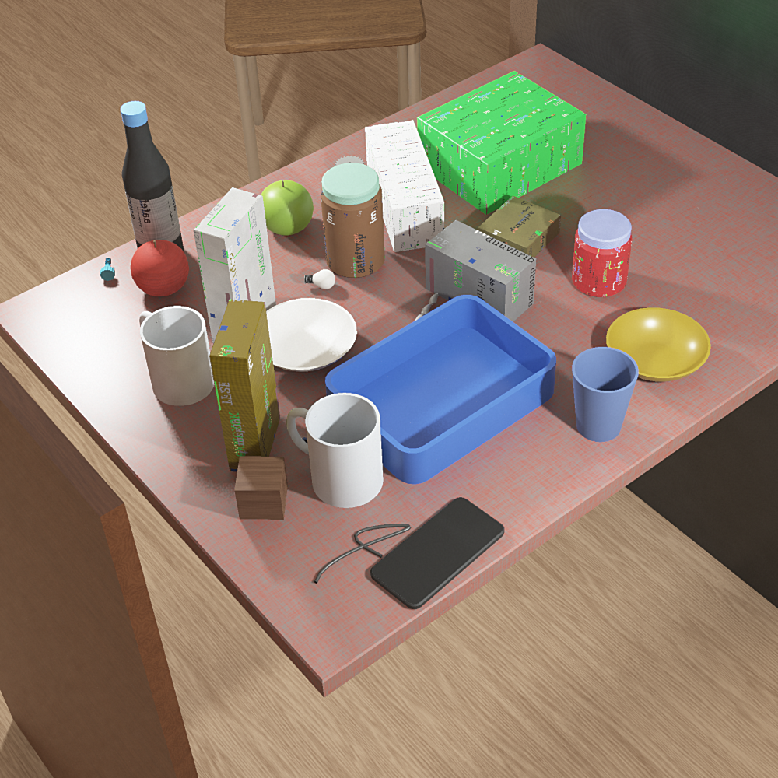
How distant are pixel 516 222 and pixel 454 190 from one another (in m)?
0.135

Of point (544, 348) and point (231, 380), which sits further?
point (544, 348)

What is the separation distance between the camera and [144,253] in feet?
5.496

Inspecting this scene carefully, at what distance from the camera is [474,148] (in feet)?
5.837

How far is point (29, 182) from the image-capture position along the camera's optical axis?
129.92 inches

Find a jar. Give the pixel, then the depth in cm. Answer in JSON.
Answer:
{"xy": [601, 253], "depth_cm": 163.1}

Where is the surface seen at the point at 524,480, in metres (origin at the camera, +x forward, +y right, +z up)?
(1.476, 0.151, -0.102)

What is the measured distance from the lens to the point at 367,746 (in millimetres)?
2171

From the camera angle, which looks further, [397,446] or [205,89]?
[205,89]

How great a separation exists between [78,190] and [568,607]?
166.7 cm

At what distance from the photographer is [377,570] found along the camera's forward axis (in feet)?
4.543

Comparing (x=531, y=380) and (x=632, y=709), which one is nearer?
(x=531, y=380)

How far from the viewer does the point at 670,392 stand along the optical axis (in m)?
1.565

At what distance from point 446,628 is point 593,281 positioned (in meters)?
0.879

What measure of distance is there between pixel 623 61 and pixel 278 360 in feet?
2.506

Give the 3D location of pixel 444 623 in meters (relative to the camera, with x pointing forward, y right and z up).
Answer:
(2.335, 0.098, -0.412)

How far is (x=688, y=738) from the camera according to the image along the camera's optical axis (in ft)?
7.092

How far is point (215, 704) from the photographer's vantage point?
7.334 ft
